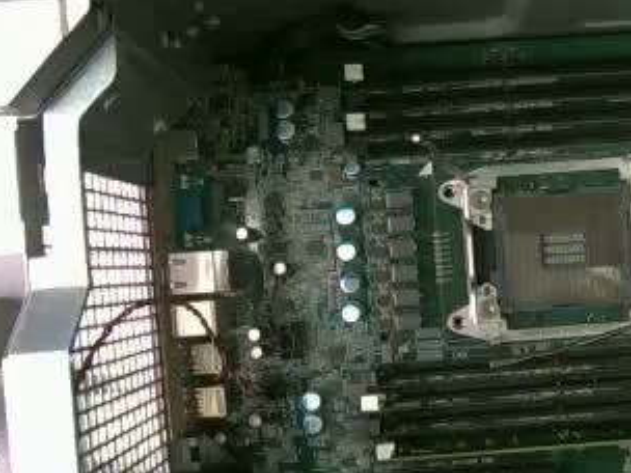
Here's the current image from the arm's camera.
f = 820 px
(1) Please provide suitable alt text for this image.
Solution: A computer motherboard mounted inside an open metal case.
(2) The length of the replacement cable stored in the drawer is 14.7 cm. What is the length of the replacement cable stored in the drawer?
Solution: The replacement cable is 14.7 cm long.
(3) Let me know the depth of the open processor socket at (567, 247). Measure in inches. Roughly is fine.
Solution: ~13in
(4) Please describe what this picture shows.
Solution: The picture shows the inside of a computer case, with a dark green circuit board carrying a processor socket, memory slots and rows of round capacitors beside a metal grille.
